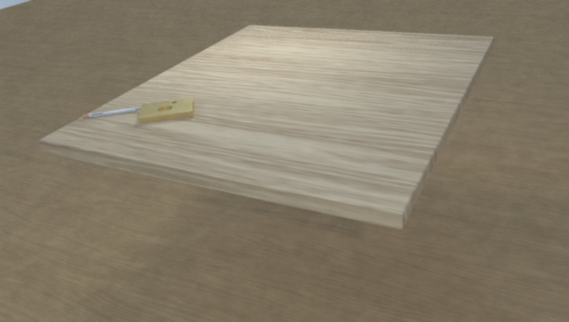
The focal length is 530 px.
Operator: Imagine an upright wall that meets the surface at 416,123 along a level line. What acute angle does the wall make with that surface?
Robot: Approx. 90°
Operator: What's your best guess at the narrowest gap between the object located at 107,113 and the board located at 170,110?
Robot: Approx. 0.2in
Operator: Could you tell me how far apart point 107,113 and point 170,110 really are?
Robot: Approx. 5.7in
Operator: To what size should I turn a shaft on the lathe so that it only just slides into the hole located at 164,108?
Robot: Approx. 1.2in
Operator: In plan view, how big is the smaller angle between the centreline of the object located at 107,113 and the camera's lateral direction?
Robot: Approx. 9°
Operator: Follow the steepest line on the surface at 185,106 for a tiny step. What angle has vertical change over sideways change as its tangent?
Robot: Approx. 0°
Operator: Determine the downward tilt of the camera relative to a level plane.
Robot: Approx. 29°
